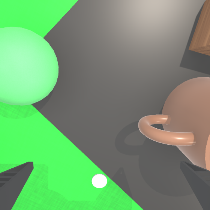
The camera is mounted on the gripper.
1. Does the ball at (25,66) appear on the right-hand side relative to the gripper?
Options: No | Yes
No
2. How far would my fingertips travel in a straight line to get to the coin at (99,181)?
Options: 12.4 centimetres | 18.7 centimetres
12.4 centimetres
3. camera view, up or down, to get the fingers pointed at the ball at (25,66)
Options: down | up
up
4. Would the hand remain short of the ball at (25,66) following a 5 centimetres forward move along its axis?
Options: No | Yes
No
